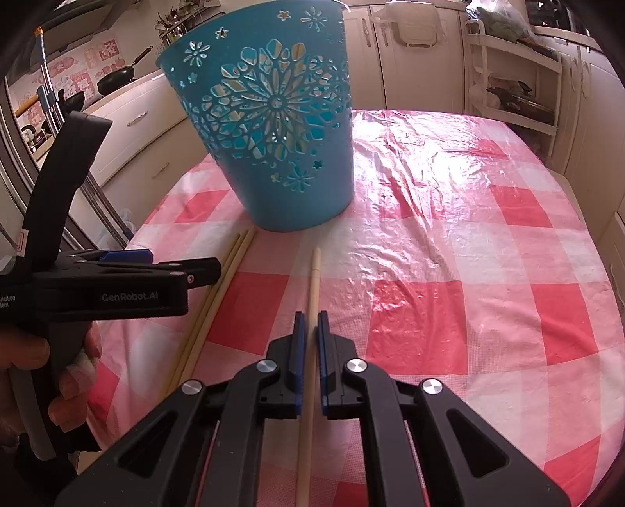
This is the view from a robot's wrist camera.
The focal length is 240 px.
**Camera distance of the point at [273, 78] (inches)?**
3.7 inches.

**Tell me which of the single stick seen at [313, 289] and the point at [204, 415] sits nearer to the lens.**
The point at [204, 415].

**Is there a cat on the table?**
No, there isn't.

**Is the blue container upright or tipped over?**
Upright

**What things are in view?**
A blue patterned container, wooden sticks, a checked tablecloth, black grippers, a hand, pans, a white cart and kitchen cabinets.

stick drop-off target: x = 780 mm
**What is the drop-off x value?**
The drop-off x value is 780 mm.

